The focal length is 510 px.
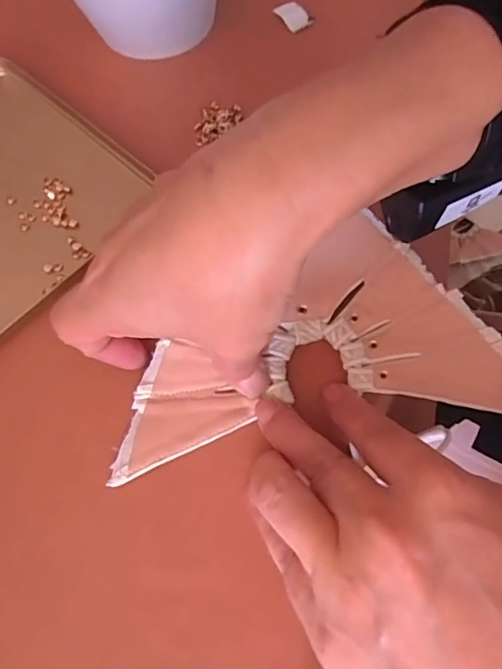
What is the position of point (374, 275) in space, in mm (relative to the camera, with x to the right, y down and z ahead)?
(68, -33, 270)

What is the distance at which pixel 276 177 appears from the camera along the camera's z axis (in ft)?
0.53

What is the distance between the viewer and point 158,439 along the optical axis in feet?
0.86

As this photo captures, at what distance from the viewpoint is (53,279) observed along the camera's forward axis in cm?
30.4

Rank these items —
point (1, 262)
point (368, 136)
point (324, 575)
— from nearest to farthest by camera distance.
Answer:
point (368, 136), point (324, 575), point (1, 262)

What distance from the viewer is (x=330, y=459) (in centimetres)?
21.8

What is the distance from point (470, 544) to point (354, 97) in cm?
15.4

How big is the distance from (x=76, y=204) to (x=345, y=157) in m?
0.22

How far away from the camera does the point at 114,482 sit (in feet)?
0.84

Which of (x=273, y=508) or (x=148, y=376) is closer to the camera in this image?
(x=273, y=508)

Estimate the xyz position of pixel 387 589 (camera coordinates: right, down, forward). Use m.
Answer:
(0.045, 0.083, 0.169)

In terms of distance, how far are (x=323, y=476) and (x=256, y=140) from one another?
13.6 centimetres

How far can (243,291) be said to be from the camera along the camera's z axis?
0.18m

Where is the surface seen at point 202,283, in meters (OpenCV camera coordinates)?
(-0.017, -0.018, 0.180)

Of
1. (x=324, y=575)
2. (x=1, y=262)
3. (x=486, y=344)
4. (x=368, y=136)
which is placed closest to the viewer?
(x=368, y=136)

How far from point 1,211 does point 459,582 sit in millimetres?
318

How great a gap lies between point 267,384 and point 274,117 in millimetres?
136

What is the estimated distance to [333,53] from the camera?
0.53 m

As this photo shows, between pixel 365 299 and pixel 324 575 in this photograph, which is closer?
pixel 324 575

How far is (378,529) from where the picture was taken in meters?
0.17

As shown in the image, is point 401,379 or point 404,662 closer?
point 404,662

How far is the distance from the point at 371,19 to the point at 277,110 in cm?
44.3

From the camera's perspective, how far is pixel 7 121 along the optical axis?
1.182ft
